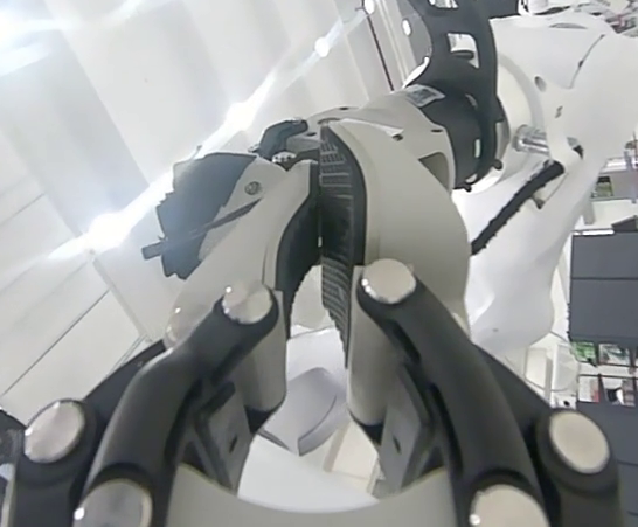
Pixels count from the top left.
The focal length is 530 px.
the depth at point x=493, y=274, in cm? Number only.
48

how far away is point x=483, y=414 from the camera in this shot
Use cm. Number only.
8

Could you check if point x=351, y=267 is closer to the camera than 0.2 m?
Yes

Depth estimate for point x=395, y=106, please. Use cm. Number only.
23

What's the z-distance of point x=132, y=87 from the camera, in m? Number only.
4.90

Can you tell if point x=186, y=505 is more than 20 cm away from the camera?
No

